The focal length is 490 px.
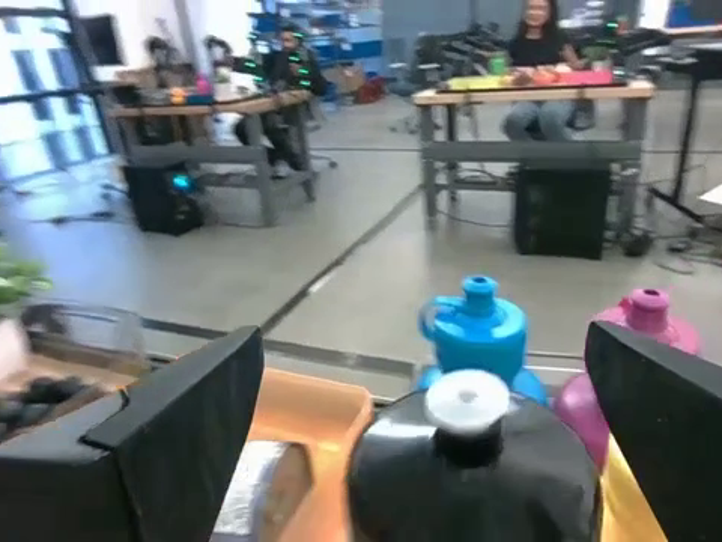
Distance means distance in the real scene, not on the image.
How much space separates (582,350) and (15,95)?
16.042ft

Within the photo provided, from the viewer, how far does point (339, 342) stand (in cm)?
210.3

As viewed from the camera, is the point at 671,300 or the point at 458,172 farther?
the point at 458,172

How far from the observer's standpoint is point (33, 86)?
14.585 ft

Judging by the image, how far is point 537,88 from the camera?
8.157 ft

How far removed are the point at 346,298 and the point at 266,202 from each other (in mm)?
1311

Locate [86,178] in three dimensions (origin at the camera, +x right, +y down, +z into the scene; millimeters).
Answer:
(-2566, -869, 4719)

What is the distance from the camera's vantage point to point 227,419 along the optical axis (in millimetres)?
89

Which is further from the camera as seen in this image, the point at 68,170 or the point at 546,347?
the point at 68,170

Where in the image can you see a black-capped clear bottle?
(468, 438)

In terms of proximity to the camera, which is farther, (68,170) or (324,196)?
(68,170)

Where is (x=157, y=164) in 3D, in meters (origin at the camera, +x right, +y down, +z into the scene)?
(-1.388, -0.726, 3.422)

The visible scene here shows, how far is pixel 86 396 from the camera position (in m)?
0.40

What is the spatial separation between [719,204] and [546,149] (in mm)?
1024

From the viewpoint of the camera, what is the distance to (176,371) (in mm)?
82

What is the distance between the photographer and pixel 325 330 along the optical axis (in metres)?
2.20

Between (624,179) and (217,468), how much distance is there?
278.6cm

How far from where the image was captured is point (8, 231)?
399.4 centimetres
